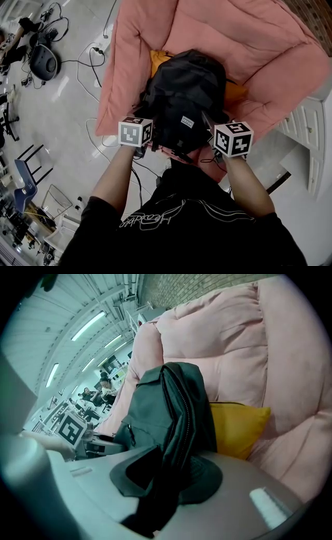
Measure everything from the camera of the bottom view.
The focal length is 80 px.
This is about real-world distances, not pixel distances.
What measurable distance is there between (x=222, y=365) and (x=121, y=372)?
8.249 feet

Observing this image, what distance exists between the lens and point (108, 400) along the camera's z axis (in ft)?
5.251

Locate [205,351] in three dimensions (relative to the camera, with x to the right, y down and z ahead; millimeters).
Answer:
(114, -159, 181)

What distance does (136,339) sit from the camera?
292mm

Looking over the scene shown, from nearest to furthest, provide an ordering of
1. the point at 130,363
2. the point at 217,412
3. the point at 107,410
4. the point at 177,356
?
the point at 217,412 → the point at 177,356 → the point at 130,363 → the point at 107,410

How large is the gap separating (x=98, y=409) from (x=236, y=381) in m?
3.479

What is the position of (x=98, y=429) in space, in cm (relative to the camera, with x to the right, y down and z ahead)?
(-29.7, 9.8, 27.6)

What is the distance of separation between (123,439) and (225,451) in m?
0.249

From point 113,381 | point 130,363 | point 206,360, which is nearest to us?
point 206,360

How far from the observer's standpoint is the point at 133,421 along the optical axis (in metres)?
0.204

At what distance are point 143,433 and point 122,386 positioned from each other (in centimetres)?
29.3

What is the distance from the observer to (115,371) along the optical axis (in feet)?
6.387

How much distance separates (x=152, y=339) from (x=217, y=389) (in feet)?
1.068

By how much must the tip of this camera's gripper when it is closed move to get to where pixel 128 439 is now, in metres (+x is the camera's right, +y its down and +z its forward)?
(-0.099, 0.037, 0.096)

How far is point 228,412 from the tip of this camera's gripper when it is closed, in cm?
12.9

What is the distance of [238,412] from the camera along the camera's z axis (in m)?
0.107

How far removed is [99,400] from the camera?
212.4cm

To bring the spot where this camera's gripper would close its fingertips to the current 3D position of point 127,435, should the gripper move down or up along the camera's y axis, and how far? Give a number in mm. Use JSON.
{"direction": "down", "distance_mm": 27}

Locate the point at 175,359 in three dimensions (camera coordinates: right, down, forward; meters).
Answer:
(0.036, -0.183, 0.266)

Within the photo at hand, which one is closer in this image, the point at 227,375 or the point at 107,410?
the point at 227,375

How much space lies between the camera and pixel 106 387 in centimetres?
142.1

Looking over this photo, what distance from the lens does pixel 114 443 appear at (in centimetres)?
18.4

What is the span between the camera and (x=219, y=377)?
0.174 meters

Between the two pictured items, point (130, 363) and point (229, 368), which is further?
point (130, 363)

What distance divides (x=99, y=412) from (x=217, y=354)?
339.0 centimetres

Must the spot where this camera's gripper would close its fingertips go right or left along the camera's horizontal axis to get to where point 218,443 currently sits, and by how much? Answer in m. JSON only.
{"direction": "right", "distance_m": 0.094}

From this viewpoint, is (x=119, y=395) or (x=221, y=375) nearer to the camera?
(x=221, y=375)
